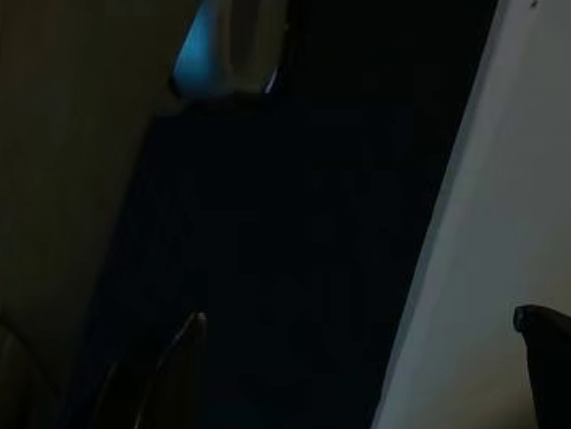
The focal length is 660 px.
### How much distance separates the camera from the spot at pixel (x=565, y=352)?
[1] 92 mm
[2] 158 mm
1

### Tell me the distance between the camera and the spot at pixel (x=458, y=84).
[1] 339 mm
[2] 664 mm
2

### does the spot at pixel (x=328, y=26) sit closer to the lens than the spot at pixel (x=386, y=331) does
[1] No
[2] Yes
2

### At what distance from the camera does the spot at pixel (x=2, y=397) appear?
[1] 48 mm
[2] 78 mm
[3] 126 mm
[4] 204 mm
2

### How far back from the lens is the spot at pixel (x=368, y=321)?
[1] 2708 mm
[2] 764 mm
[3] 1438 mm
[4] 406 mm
2

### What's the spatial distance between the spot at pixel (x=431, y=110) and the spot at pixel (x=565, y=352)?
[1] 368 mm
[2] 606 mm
2

